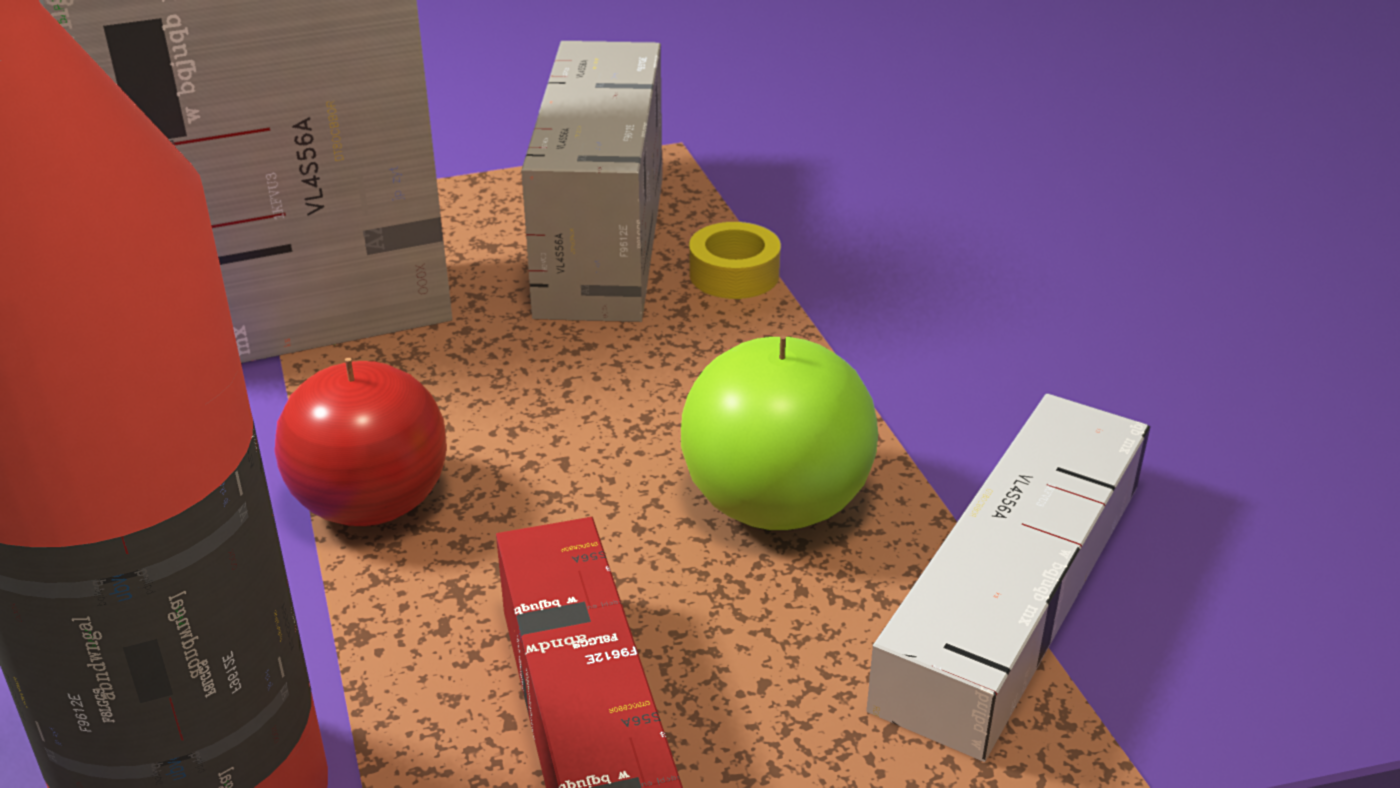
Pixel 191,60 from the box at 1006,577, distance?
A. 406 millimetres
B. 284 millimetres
A

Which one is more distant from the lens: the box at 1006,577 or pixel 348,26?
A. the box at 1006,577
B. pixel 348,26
B

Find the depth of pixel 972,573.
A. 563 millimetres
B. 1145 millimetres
A

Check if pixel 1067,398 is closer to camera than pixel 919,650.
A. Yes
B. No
B

